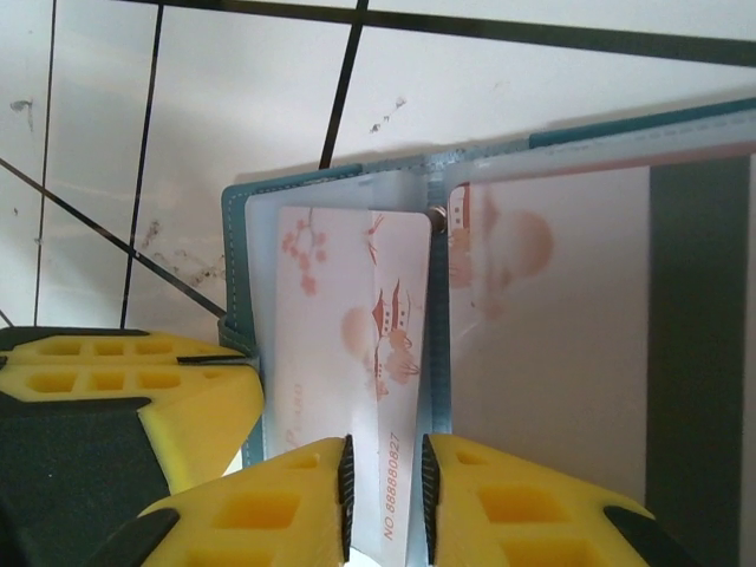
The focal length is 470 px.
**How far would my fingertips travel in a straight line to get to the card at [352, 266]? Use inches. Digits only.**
1.8

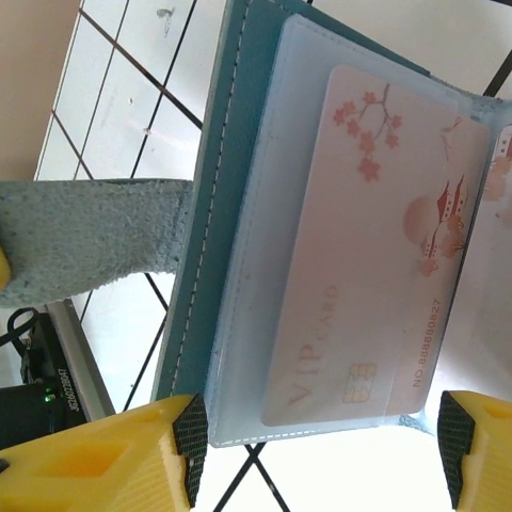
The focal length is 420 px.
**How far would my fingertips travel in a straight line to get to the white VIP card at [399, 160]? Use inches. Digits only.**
2.4

